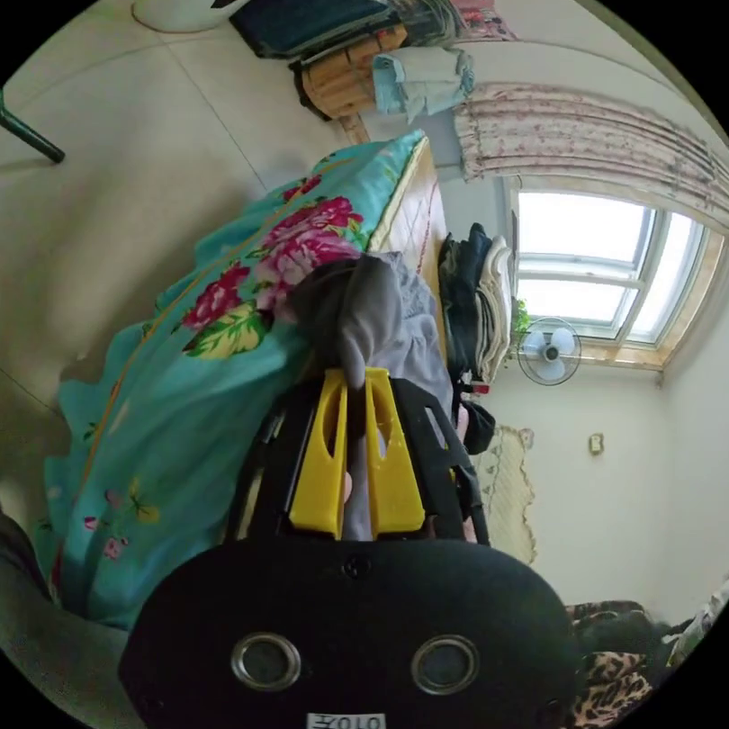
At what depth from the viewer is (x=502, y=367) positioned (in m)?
2.680

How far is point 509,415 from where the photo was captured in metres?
2.367

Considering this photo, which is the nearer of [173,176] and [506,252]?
[173,176]

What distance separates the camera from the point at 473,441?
130.8 centimetres

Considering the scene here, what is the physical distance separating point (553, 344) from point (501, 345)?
1361mm

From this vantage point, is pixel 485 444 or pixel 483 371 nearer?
pixel 483 371

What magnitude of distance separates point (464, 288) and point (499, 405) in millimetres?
2280

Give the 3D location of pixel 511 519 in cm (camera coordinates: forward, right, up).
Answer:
(169.6, 126.5, -128.0)

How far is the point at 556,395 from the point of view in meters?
2.291

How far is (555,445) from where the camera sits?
2.018 meters

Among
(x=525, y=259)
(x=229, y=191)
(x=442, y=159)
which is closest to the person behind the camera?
(x=229, y=191)

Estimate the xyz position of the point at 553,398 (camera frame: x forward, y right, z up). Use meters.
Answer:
(2.293, 2.031, -0.341)

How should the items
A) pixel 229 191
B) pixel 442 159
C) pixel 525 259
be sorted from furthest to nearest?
1. pixel 525 259
2. pixel 442 159
3. pixel 229 191

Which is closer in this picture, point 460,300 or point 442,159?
point 460,300

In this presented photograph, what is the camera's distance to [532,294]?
7.175 feet

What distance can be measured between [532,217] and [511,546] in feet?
8.809

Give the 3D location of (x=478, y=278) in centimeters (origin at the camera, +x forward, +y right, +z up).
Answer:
(61.9, 30.4, 22.7)

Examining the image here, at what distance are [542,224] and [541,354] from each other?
1.101 meters

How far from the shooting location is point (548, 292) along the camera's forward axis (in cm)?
209.8

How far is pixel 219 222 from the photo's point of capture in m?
0.598

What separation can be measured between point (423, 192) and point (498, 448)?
7.448 ft

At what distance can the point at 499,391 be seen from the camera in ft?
8.366

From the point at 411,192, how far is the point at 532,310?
2623 millimetres
